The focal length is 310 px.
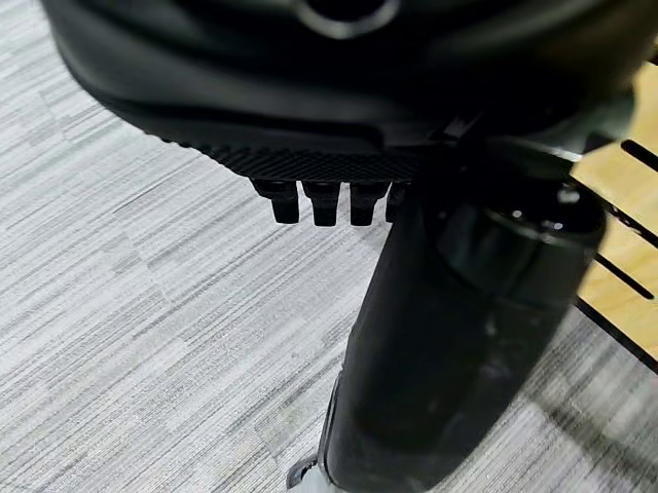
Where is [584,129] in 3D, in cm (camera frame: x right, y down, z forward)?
(3.7, -2.0, 4.7)

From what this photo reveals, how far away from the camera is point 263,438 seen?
0.586m

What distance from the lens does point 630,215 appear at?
0.402 meters

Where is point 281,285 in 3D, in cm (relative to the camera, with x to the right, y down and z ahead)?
(-14.1, 5.7, 70.7)

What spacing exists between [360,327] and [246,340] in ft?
2.097

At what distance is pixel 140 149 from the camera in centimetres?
92.0

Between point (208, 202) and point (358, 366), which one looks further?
point (208, 202)

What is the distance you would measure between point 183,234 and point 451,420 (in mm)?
837

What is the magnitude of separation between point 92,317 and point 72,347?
0.230 feet

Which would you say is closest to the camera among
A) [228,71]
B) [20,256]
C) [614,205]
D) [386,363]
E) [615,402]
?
[228,71]

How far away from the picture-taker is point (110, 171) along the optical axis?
35.21 inches

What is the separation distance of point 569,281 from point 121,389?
0.810 metres

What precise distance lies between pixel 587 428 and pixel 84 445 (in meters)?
0.946

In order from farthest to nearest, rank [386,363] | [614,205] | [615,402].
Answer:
[615,402] > [614,205] > [386,363]

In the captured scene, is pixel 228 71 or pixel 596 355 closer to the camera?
pixel 228 71

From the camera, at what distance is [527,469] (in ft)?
1.788

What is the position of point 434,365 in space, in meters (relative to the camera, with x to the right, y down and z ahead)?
(0.019, 0.022, 0.064)

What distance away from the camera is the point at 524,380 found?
6.8 cm

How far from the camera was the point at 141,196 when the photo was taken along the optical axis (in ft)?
2.772

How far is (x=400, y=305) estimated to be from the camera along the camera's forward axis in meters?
0.064

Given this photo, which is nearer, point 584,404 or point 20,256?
point 584,404

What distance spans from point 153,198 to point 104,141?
0.312 meters

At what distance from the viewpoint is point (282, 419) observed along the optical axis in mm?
596
